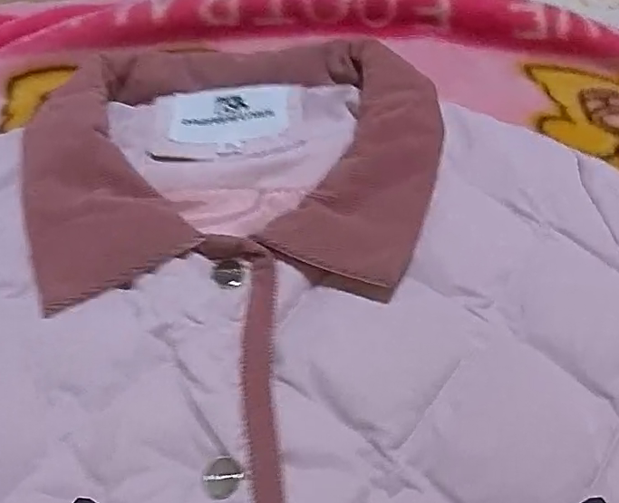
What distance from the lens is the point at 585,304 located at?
22.7 cm

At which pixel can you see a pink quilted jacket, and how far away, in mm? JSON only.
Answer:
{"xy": [427, 411], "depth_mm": 197}

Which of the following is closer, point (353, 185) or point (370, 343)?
point (370, 343)

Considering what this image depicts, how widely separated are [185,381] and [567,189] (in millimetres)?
216

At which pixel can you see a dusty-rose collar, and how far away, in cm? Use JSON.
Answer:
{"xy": [347, 218], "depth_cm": 25.3}

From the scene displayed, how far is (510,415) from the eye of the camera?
0.194m

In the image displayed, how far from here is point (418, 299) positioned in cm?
23.1

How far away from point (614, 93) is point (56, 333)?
43.2 cm

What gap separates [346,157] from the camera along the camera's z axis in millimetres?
278

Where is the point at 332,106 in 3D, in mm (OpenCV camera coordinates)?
(13, -88, 328)

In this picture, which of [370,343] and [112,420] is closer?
[112,420]

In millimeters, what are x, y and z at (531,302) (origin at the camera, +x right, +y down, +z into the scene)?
(96, 20, 228)

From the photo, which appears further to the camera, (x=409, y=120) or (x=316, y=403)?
(x=409, y=120)

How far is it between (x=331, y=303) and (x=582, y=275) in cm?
11.8

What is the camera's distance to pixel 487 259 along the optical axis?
0.799 feet

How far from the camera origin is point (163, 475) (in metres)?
0.180

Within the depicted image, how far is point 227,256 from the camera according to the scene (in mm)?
250

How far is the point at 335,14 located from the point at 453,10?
96 millimetres

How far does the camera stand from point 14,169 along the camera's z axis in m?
0.279
